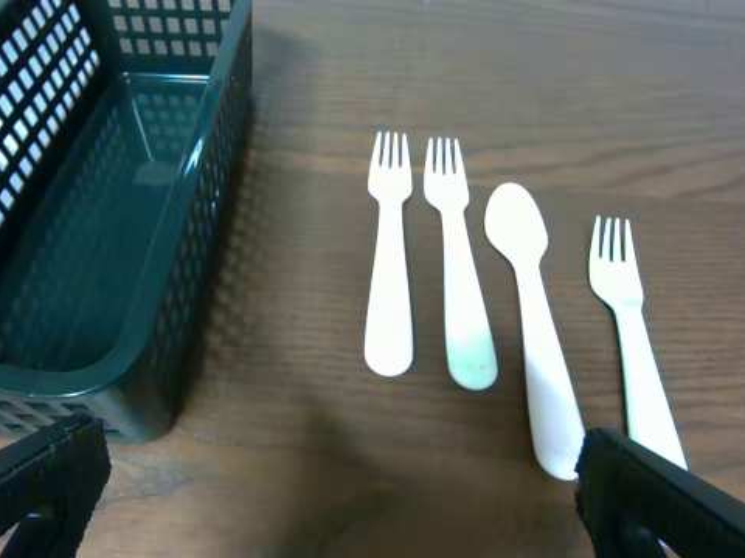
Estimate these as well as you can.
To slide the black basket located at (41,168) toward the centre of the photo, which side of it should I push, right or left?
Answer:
Left.
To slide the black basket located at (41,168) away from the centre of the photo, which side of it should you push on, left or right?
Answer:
Right.
